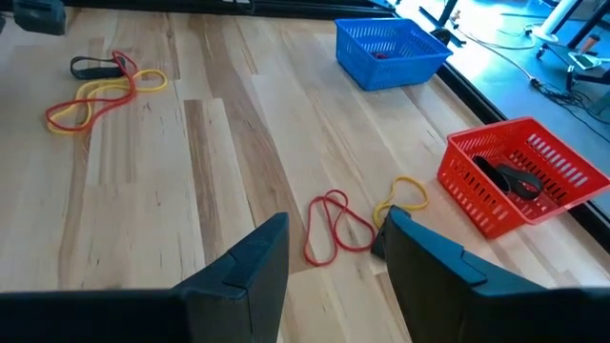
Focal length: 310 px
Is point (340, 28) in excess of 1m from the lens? no
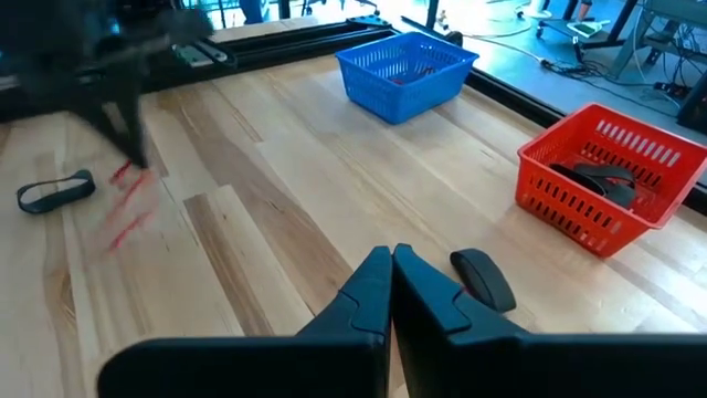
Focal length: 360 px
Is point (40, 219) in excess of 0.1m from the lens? yes
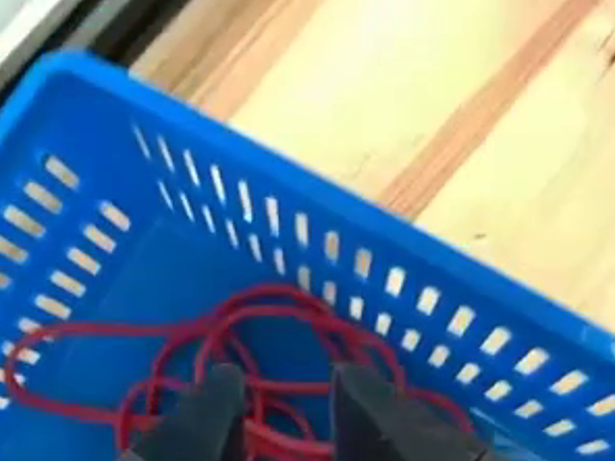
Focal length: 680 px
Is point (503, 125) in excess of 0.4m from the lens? no
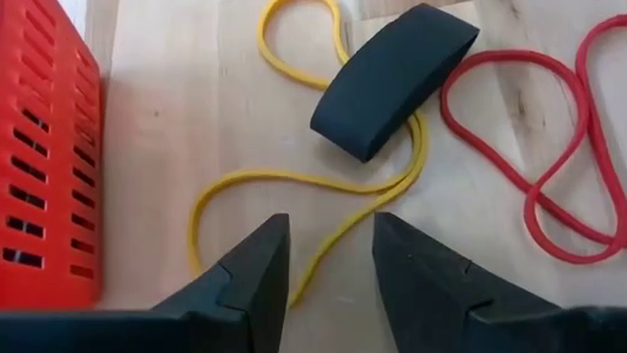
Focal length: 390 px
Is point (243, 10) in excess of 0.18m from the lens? no
